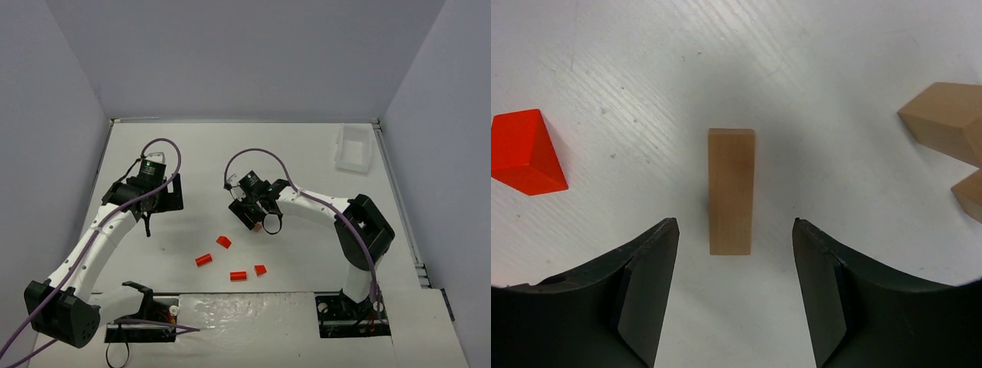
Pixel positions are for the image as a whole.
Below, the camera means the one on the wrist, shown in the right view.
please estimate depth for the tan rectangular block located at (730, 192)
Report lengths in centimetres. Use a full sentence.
The tan rectangular block located at (730, 192) is at a depth of 17.2 centimetres.
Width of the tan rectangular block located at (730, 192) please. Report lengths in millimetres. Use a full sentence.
To fit around the tan rectangular block located at (730, 192), the fingers should spread 25 millimetres.
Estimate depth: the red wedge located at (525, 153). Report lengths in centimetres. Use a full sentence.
The red wedge located at (525, 153) sits 15.1 centimetres from the camera.
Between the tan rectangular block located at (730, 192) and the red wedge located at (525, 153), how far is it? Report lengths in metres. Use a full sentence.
The actual distance between the red wedge located at (525, 153) and the tan rectangular block located at (730, 192) is close to 0.108 metres.
